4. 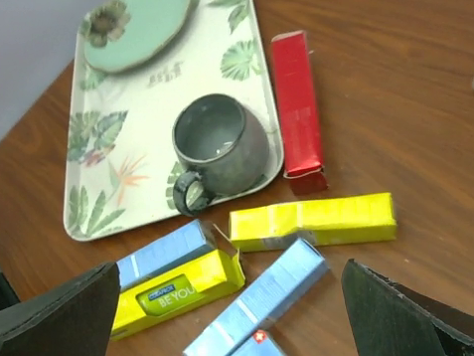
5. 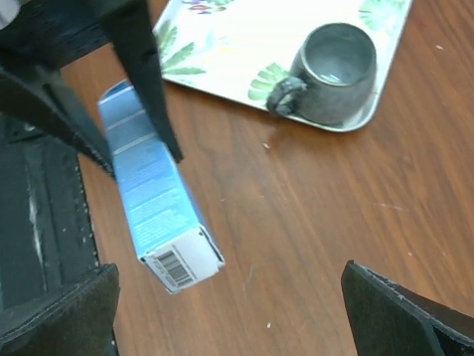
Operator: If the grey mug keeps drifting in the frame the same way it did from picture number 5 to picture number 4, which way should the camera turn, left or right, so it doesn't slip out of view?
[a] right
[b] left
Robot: b
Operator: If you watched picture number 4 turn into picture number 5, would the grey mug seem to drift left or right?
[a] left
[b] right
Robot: b
